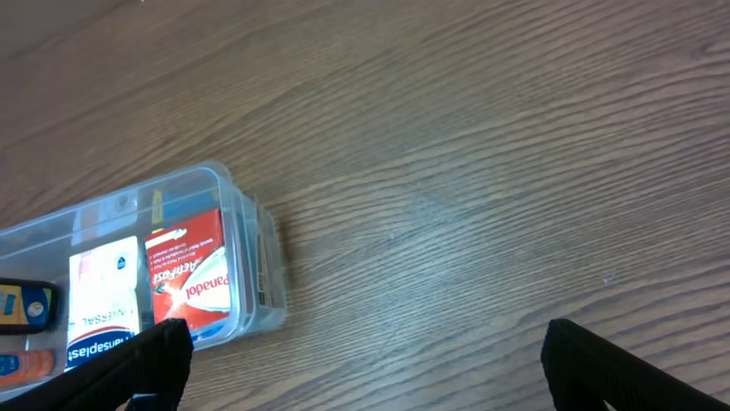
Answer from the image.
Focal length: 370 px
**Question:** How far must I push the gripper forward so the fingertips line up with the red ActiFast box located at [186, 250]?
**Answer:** About 18 cm.

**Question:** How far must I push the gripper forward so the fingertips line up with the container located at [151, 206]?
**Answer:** About 22 cm.

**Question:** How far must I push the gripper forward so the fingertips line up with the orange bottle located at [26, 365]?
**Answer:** About 18 cm.

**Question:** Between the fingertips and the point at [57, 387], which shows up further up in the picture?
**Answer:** The fingertips.

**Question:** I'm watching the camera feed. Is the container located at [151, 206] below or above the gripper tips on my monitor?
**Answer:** Above.

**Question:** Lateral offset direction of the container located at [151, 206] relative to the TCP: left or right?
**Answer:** Left.

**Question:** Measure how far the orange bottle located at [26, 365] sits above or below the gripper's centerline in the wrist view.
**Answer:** Down: 22 cm.

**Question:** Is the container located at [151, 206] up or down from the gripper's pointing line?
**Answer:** Down.

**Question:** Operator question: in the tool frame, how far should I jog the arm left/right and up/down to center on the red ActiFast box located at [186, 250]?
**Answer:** Left: 14 cm / down: 9 cm.

